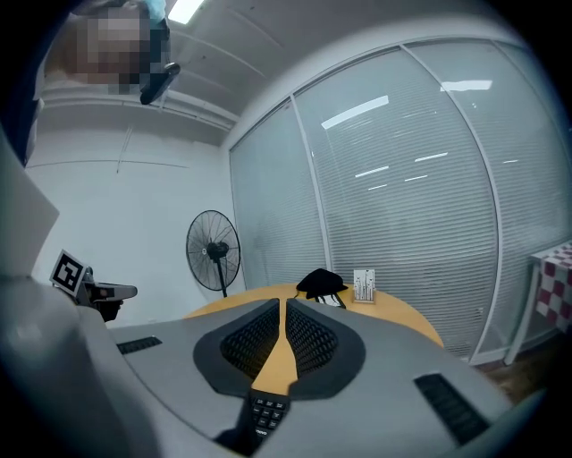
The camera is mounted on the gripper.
The point at column 358, row 158 is how far from the camera in cm? Tell me briefly. Answer: The depth of the point at column 358, row 158 is 72.3 centimetres.
Find the distance between the point at column 340, row 186 and the camera. Report lengths in cm. Tell me briefly. Answer: In camera coordinates, the point at column 340, row 186 has a depth of 81.2 centimetres.
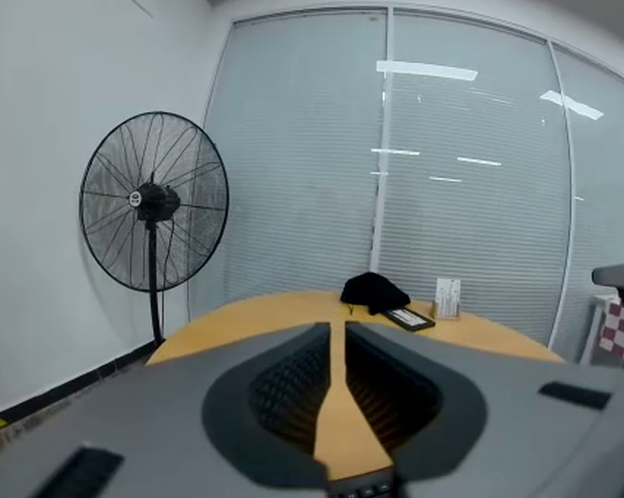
The small card stand at column 447, row 298 is how far from the camera in cm? Tell me briefly. Answer: The depth of the small card stand at column 447, row 298 is 68.6 centimetres.
Find the distance between the point at column 151, row 135 and the camera. Report lengths in cm. Tell me briefly. Answer: In camera coordinates, the point at column 151, row 135 has a depth of 76.7 centimetres.
